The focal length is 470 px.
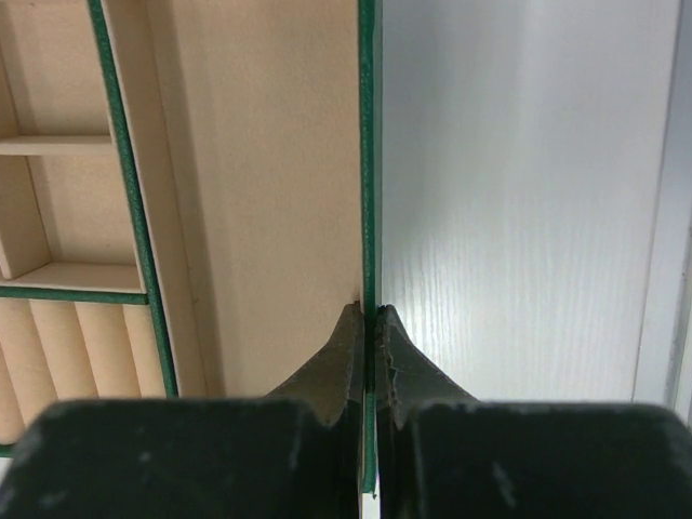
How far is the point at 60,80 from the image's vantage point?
14.6 cm

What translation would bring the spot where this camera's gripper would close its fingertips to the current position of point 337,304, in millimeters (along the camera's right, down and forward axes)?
(-10, -4, -5)

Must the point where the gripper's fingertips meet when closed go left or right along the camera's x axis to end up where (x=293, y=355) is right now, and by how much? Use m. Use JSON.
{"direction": "left", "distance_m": 0.025}

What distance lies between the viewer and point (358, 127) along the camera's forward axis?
0.126 meters

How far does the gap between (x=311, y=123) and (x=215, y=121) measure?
0.088ft

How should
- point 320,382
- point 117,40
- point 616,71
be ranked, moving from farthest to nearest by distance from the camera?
1. point 616,71
2. point 117,40
3. point 320,382

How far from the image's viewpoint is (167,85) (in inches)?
5.09

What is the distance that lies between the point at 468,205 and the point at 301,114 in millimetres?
149

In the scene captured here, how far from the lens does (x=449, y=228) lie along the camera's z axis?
0.257 m

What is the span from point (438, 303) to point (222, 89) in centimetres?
18.2

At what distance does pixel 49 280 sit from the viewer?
0.494ft

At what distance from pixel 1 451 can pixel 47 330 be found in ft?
0.171

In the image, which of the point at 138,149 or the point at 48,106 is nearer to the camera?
the point at 138,149

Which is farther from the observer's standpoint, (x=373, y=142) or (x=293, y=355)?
(x=293, y=355)

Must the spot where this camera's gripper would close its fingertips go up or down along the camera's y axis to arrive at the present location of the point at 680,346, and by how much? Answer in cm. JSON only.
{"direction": "down", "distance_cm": 3.7}

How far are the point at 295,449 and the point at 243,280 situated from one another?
0.113 metres

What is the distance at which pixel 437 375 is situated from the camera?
0.088 metres

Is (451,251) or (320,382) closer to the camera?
(320,382)

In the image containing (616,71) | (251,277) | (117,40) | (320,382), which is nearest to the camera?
(320,382)

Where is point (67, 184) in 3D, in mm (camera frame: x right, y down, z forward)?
(-88, -24, 154)

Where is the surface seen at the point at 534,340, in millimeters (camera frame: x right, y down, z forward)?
(112, 48, 271)

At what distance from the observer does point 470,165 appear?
247mm

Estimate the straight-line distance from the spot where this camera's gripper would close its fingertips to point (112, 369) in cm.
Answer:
8.8

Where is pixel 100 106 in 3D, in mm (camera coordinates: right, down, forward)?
(-74, -46, 146)

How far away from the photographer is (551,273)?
10.18 inches

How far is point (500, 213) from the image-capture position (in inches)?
9.93

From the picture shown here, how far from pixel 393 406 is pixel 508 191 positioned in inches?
8.01
